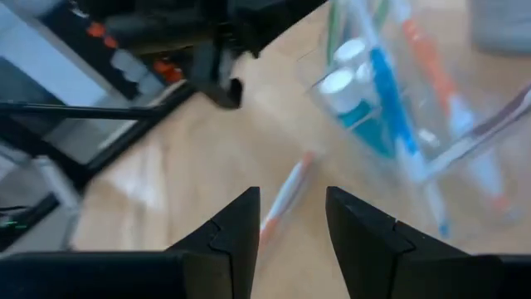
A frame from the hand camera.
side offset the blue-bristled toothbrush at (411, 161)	right by 6.3 centimetres
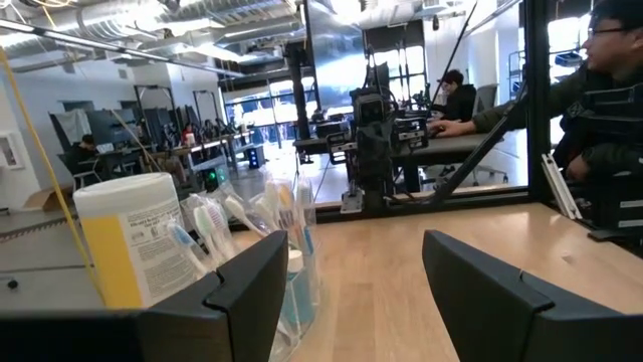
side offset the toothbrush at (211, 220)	left by 12.9 centimetres
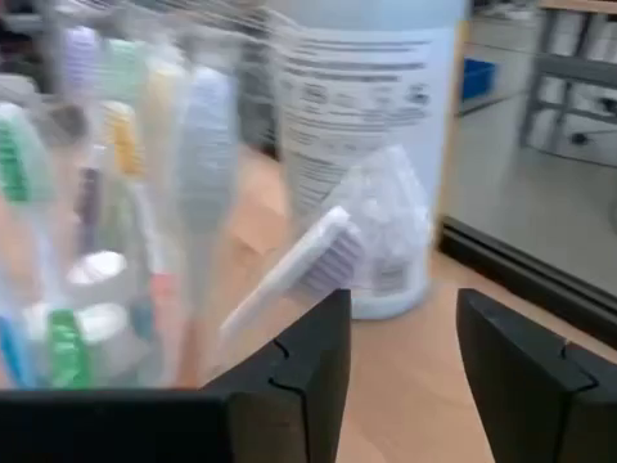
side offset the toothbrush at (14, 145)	left by 10.9 centimetres
